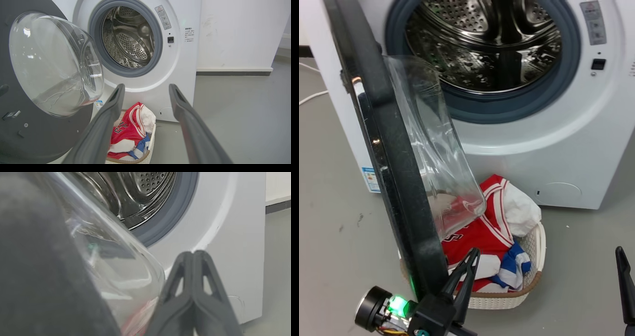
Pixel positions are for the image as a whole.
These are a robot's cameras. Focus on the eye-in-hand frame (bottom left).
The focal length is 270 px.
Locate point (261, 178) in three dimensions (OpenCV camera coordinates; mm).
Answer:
(218, -145, 490)

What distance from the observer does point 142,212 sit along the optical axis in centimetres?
54.9

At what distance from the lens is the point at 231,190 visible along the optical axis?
0.512m

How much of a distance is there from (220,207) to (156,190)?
133 mm

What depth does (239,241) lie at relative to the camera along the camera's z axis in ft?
1.848

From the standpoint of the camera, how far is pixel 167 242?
1.825ft

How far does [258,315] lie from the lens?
70.1 cm

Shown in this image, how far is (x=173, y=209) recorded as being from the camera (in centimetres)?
52.7

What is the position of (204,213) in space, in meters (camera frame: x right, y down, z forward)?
(0.114, -0.081, 0.536)

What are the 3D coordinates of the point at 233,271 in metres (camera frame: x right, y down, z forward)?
(0.196, 0.040, 0.602)

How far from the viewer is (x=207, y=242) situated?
0.552 m

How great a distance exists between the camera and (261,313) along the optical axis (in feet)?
2.292

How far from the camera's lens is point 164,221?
0.535m
